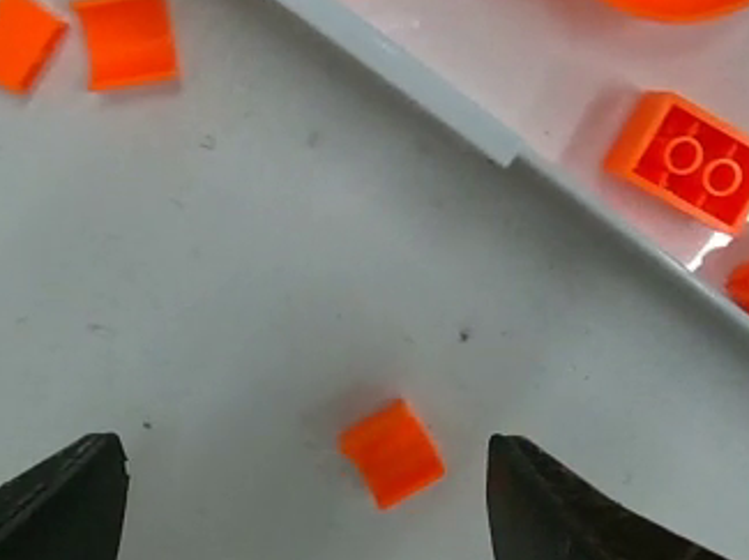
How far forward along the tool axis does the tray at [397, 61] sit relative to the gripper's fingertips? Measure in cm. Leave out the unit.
2.9

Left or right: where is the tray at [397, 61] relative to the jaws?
right

